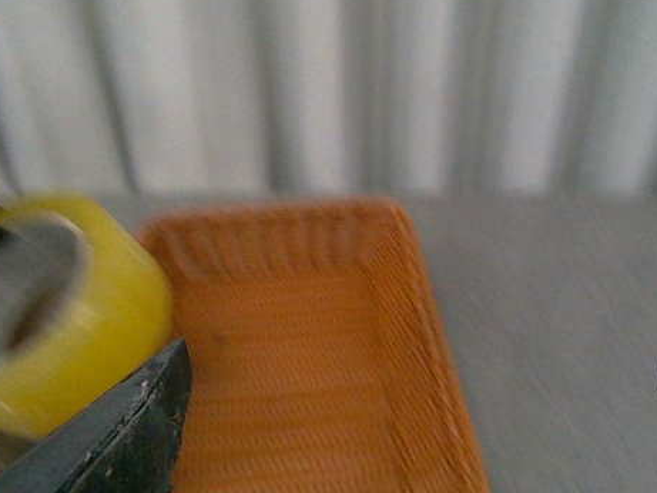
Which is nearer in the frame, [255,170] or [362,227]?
[362,227]

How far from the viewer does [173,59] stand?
622 millimetres

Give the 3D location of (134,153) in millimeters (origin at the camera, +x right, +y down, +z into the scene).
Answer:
(-239, -116, 716)

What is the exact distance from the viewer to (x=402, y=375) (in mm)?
418

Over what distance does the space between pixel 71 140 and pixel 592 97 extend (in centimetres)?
62.3

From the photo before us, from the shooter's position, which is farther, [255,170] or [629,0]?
[255,170]

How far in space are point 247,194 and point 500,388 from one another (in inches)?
15.85

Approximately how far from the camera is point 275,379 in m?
0.441

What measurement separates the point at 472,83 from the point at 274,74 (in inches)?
9.07

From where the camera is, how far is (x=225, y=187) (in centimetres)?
72.2

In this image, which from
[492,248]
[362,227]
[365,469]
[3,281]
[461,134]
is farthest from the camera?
[461,134]

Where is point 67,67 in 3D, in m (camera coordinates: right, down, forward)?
(-0.283, -0.195, 0.627)

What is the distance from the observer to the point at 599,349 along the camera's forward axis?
468mm

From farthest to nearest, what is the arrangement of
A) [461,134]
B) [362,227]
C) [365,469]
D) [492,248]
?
[461,134] > [492,248] > [362,227] > [365,469]

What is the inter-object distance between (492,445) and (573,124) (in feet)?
1.410

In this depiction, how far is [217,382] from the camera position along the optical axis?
1.449 feet

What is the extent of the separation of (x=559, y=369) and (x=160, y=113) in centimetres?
51.1

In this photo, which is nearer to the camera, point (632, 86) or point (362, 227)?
point (362, 227)

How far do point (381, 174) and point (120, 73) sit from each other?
332 mm

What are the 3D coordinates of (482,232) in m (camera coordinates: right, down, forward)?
(0.171, -0.015, 0.620)

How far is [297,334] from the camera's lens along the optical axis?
48.1 centimetres

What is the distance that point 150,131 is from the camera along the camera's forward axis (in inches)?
27.22

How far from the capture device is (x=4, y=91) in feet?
2.178
